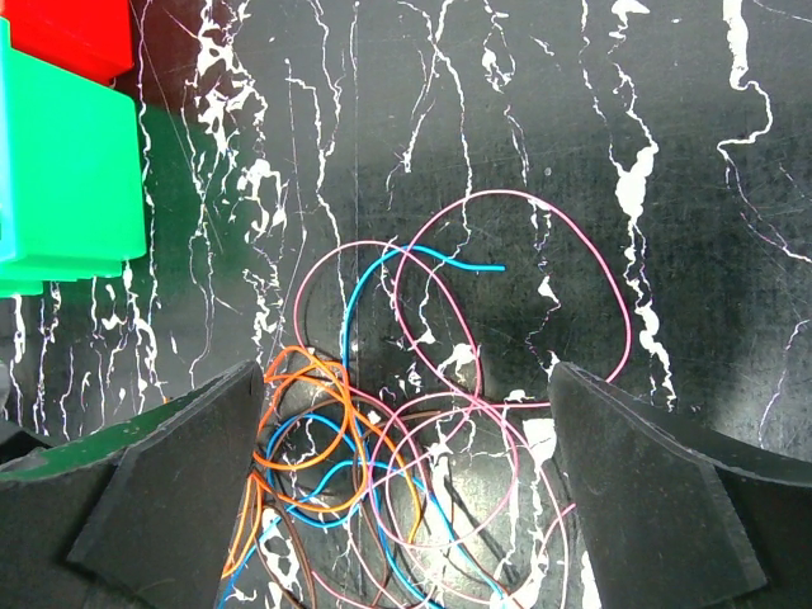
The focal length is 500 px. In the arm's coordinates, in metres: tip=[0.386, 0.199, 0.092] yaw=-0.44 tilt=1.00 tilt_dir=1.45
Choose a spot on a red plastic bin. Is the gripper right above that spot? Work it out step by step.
Red plastic bin: pixel (83, 37)
Where the gripper would land: (485, 362)
Gap right in the image ≈ -0.222 m
Gap up in the image ≈ 0.186 m
Image right, in the arm's axes = (cos(yaw), sin(yaw)) = (cos(-0.44), sin(-0.44)) = (0.905, -0.426)
Image up, in the arm's axes = (-sin(yaw), cos(yaw)) = (0.426, 0.905)
Move = gap right · image right + gap up · image up = -0.222 · (0.905, -0.426) + 0.186 · (0.426, 0.905) = (-0.122, 0.263) m
Target = tip + move = (0.386, 0.199) + (-0.122, 0.263) = (0.264, 0.462) m
Length of the move = √((-0.122)² + 0.263²) = 0.290 m
Lined up (within 0.02 m)? 0.290 ≥ 0.02, so no
